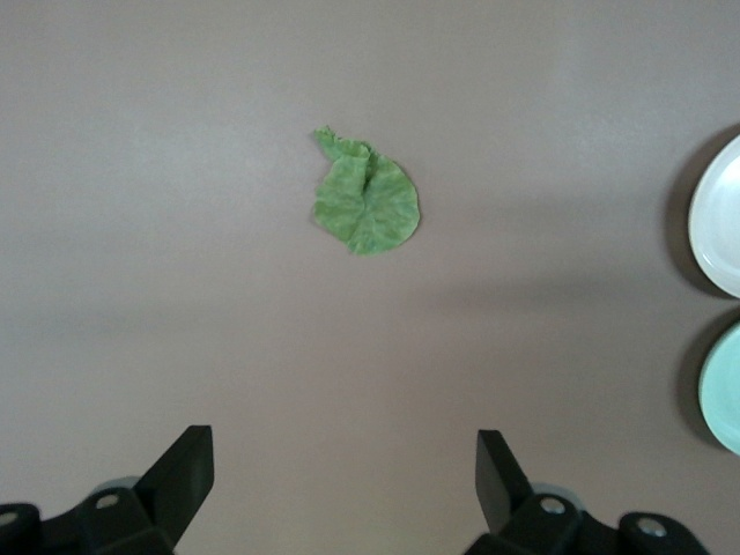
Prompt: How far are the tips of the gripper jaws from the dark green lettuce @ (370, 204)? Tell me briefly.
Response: 36.3 centimeters, roughly.

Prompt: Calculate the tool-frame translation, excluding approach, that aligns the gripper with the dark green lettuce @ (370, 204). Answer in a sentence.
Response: The gripper should go 0.6 centimeters to the right and 11.9 centimeters up.

